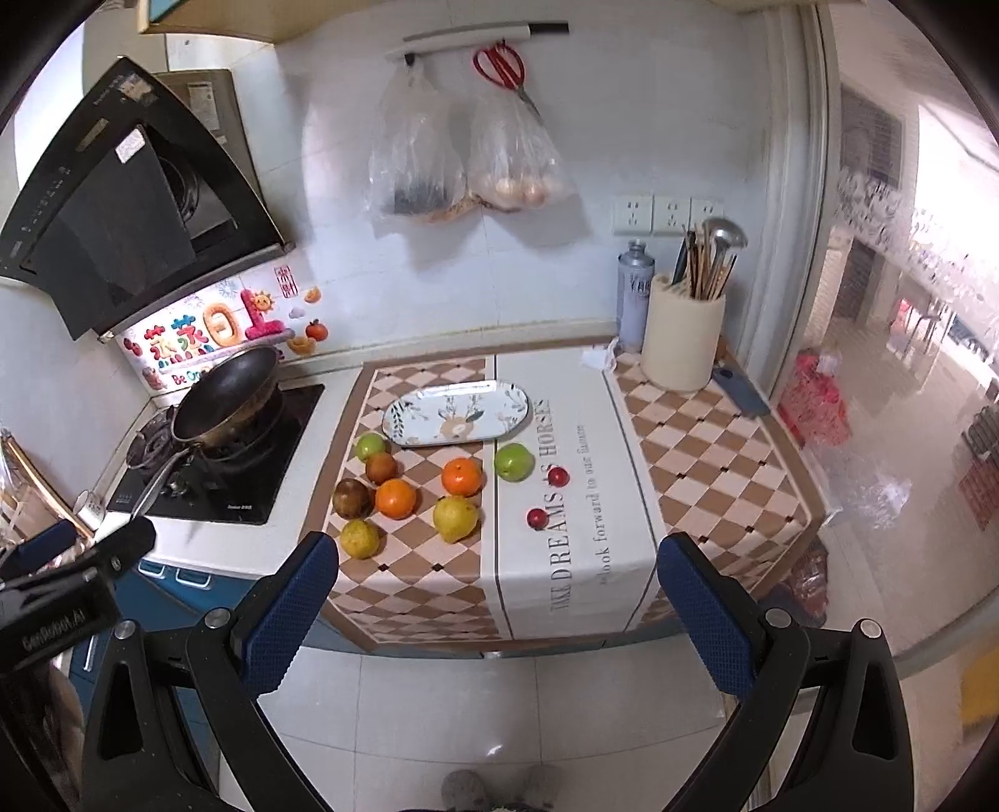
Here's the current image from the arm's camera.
Should the utensil holder at pixel (681,328) be slid right or left to be centred horizontally, assuming the camera doesn't move?
Answer: Left
I need the flowered plate at pixel (476,410) at the pan at pixel (234,390). Do I move it left or right in the picture?
Answer: Left
